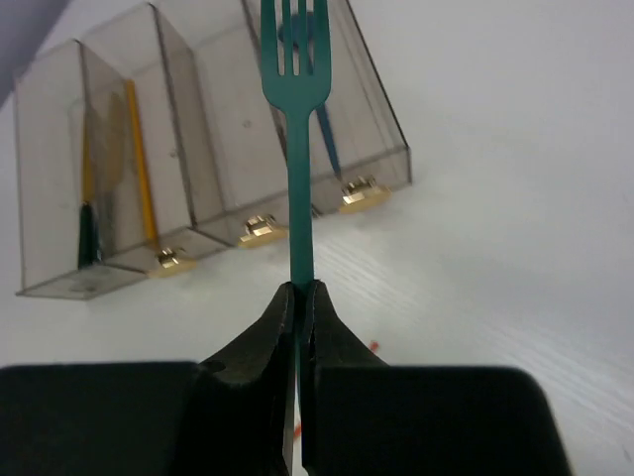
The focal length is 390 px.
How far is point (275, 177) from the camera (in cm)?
33.9
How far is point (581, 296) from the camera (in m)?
0.259
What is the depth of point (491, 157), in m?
0.297
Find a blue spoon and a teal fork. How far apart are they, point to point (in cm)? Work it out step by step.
Blue spoon: at (295, 25), depth ~ 12.5 cm
Teal fork: at (298, 94), depth ~ 12.9 cm
Offset across the image ~ 2.1 cm
Depth offset = 12.9 - 12.5 = 0.4 cm
Distance = sqrt(offset across the image**2 + depth offset**2) = sqrt(2.1**2 + 0.4**2) = 2.1 cm
